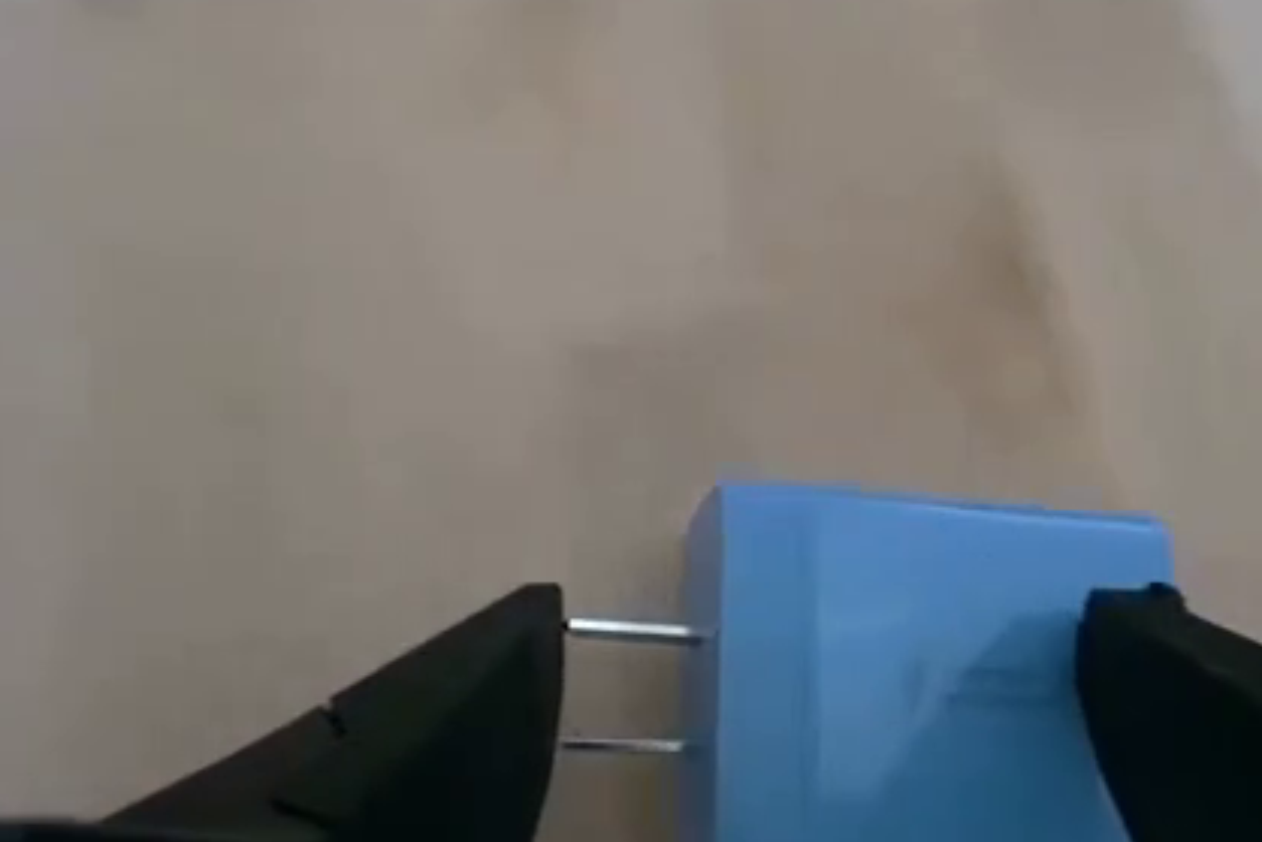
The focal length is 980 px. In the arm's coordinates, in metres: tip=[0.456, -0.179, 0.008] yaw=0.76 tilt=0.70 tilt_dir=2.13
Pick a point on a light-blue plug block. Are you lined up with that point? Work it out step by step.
Light-blue plug block: pixel (937, 698)
Where the gripper would land, going straight down: (815, 621)
Error right in the picture ~ 0.012 m
Error up in the picture ~ -0.009 m
Picture right, in the arm's axes = (cos(yaw), sin(yaw)) = (cos(0.76), sin(0.76)) = (0.725, 0.689)
Picture up, in the arm's axes = (-sin(yaw), cos(yaw)) = (-0.689, 0.725)
Move = error right * picture right + error up * picture up = 0.012 * (0.725, 0.689) + (-0.009) * (-0.689, 0.725) = (0.015, 0.002) m
New position = tip + move = (0.456, -0.179) + (0.015, 0.002) = (0.471, -0.177) m
Distance to move = sqrt(0.015**2 + 0.002**2) = 0.015 m
Lined up (within 0.02 m)? 0.015 < 0.02, so yes
